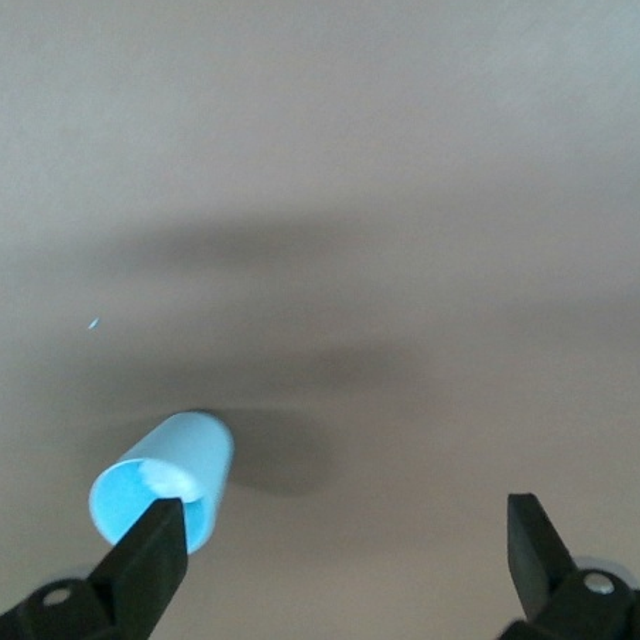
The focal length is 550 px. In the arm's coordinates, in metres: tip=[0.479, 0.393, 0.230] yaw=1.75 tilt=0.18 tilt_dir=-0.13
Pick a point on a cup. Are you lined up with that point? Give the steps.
Cup: pixel (181, 462)
Where the gripper would land: (384, 297)
Gap right in the image: about -0.126 m
Gap up in the image: about -0.090 m
Image right, in the arm's axes = (cos(yaw), sin(yaw)) = (cos(1.75), sin(1.75)) = (-0.178, 0.984)
Image up, in the arm's axes = (-sin(yaw), cos(yaw)) = (-0.984, -0.178)
Move = gap right * image right + gap up * image up = -0.126 * (-0.178, 0.984) + (-0.090) * (-0.984, -0.178) = (0.111, -0.108) m
New position = tip + move = (0.479, 0.393) + (0.111, -0.108) = (0.590, 0.285) m
Distance to move = sqrt(0.111^2 + (-0.108)^2) = 0.155 m
Lined up (within 0.02 m)? 0.155 >= 0.02, so no
